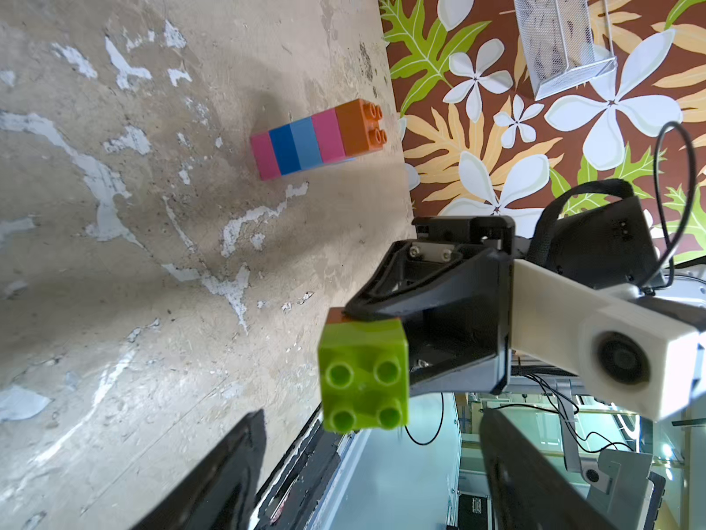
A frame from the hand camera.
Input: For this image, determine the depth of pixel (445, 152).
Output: About 696mm.
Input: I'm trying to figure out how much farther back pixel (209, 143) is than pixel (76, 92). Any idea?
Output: About 61mm.
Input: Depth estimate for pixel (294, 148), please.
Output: About 225mm.
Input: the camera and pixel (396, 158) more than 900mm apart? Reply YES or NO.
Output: NO.
